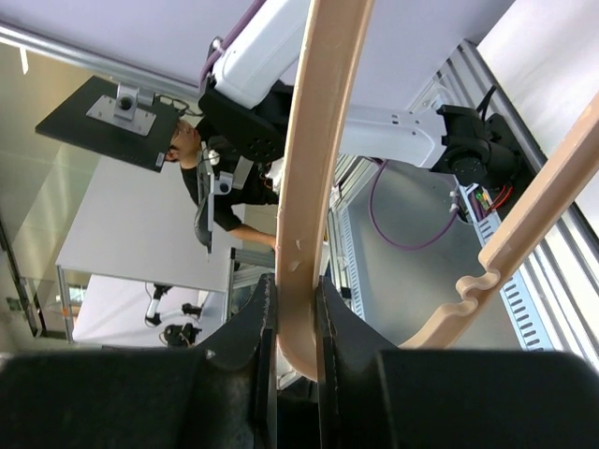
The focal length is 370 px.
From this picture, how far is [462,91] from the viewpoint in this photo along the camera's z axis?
26.62 inches

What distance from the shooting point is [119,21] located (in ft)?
2.15

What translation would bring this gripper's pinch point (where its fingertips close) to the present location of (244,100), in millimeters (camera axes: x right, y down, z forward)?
(-65, -167, 271)

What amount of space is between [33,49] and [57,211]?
3.55 m

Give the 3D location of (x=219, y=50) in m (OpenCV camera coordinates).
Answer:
(-0.092, -0.196, 0.399)

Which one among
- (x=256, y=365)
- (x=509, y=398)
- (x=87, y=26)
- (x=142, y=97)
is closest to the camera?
(x=509, y=398)

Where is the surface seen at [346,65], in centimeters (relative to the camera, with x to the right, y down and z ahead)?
(1.2, -4.4, 9.9)

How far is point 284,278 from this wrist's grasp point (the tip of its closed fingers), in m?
0.03

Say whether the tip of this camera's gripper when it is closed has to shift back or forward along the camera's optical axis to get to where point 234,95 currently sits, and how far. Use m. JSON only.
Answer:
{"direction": "forward", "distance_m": 0.264}

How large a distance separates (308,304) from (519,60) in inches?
24.84

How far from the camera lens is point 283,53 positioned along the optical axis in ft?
1.21

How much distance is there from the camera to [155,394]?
31 mm

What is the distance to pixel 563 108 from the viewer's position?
0.49 meters

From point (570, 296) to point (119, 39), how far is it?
83.1cm

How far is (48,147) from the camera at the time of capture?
3003 millimetres

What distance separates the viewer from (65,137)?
2.112 feet

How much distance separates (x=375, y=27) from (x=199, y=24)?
324 millimetres

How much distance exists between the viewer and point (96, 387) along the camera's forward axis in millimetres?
31

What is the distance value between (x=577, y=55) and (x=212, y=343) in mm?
617

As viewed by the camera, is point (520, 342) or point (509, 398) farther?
point (520, 342)

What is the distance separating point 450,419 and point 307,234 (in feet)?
0.30

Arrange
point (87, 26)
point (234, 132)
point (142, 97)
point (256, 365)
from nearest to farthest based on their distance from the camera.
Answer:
point (256, 365), point (234, 132), point (87, 26), point (142, 97)

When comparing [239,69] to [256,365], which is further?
[239,69]

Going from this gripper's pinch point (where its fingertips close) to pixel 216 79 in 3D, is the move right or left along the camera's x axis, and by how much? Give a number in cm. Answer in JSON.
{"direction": "left", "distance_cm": 9.4}

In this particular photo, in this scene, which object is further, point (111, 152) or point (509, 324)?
point (111, 152)

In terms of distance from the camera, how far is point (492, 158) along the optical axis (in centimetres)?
49.5

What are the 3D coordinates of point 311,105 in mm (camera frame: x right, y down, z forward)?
(2, -35, 102)
